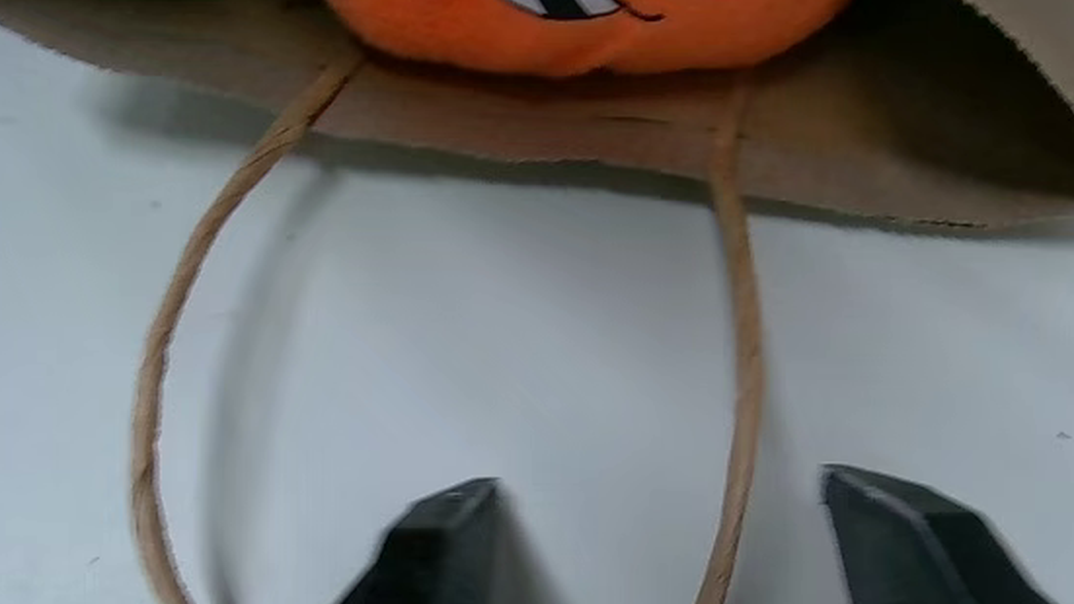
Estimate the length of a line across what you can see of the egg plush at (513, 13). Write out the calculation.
True size ≈ 7.6 cm
Edge pixels: (340, 13), (835, 13)
Size in pixels = 835 − 340 = 495 px
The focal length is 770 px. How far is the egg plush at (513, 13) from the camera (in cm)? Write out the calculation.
Distance = focal length × true size / size in pixels = 770 × 7.6 / 495 = 11.8 cm
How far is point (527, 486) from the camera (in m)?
0.105
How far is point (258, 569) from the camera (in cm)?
9.9
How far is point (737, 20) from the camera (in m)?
0.115
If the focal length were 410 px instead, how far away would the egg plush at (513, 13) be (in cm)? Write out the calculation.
Distance = focal length × true size / size in pixels = 410 × 7.6 / 495 = 6.3 cm
